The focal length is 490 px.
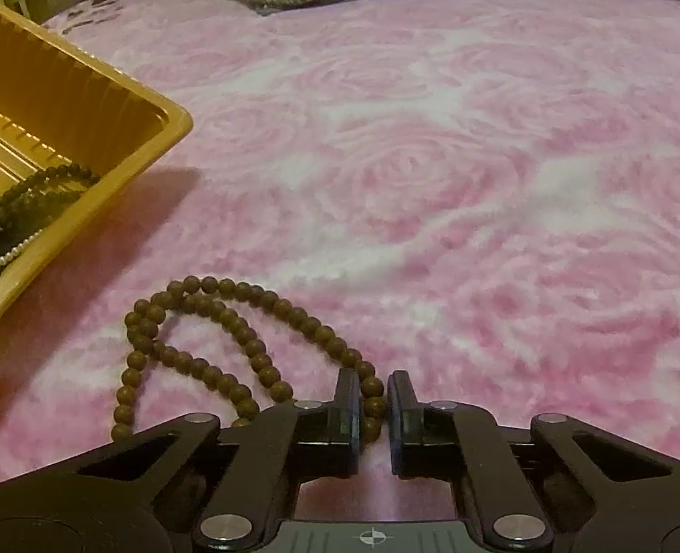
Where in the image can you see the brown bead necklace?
(213, 336)

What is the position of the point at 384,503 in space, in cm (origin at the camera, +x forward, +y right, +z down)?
(13.6, 1.2, 6.7)

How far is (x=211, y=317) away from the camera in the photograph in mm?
202

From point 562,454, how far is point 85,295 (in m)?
0.217

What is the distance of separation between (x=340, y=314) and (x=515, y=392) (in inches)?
2.96

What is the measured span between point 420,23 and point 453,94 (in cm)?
18.6

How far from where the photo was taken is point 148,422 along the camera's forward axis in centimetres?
16.4

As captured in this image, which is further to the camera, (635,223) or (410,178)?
(410,178)

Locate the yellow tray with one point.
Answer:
(153, 136)

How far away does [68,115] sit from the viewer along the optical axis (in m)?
0.281

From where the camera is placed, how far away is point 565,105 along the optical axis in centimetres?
33.3

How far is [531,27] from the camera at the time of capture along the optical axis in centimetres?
47.0

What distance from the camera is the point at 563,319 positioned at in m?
0.189

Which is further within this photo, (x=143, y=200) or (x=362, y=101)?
(x=362, y=101)

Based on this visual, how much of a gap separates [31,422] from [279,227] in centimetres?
15.1

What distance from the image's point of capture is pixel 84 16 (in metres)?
0.735

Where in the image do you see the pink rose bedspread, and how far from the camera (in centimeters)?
(541,176), 26.7 centimeters

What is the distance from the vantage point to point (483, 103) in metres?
0.337

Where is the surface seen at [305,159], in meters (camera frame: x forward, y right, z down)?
(0.296, -0.021, -0.070)

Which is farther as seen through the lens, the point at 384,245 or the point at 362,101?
the point at 362,101
